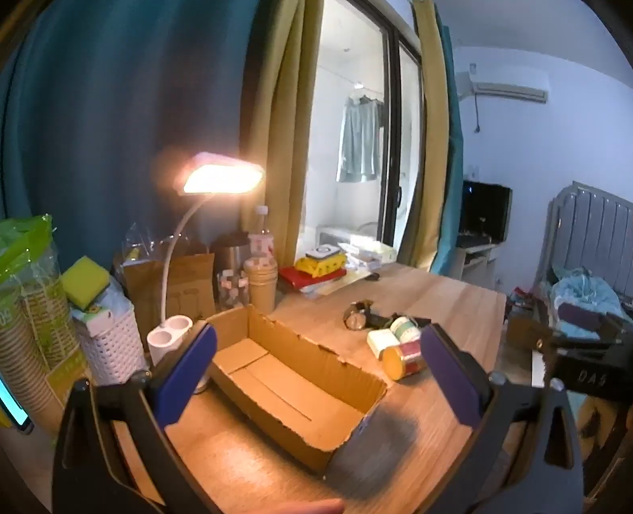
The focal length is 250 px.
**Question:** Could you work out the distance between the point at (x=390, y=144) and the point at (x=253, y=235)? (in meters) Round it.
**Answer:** about 1.03 meters

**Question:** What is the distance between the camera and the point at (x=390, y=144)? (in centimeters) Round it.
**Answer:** about 121 centimeters

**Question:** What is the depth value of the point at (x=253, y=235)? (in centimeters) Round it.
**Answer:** about 56 centimeters

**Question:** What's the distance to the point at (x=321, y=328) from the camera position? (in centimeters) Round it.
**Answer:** about 49 centimeters

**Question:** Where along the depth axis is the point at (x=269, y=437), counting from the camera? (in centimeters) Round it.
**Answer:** about 23 centimeters

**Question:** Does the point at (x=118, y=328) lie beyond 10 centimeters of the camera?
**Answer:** yes

